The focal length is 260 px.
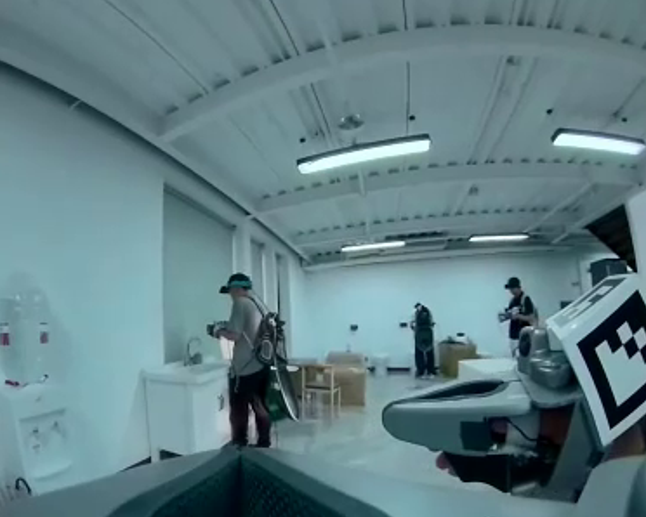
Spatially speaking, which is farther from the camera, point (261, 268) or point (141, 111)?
point (261, 268)

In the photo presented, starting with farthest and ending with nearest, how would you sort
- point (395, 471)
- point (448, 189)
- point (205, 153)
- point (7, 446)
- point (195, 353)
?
point (448, 189) → point (205, 153) → point (195, 353) → point (395, 471) → point (7, 446)

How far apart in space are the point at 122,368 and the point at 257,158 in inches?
97.52

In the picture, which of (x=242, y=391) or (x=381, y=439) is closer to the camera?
(x=242, y=391)

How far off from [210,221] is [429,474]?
3348 mm

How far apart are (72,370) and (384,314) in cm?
507.4

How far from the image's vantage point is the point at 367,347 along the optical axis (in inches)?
202.78

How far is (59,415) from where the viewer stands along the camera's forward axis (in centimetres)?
64.5

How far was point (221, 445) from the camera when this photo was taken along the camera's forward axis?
160.4 centimetres

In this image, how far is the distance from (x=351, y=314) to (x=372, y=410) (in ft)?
7.425

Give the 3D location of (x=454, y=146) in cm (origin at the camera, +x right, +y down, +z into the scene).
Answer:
(146.1, -124.3, 293.4)

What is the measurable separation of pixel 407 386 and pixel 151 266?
15.117 ft

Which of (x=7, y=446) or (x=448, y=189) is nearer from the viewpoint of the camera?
(x=7, y=446)

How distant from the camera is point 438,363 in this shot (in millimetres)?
4991

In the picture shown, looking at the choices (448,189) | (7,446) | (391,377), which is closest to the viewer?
(7,446)

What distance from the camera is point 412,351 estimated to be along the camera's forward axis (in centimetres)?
508.7

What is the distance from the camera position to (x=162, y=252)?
198.7 centimetres

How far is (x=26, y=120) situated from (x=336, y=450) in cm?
343.6

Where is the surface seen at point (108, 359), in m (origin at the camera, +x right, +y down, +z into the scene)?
(-1.369, 0.616, 1.221)

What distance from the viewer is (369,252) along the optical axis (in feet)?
17.432

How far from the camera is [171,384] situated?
4.706 ft

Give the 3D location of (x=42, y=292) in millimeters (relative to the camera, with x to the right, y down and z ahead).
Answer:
(-1324, 81, 795)

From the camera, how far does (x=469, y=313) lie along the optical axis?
5.238m
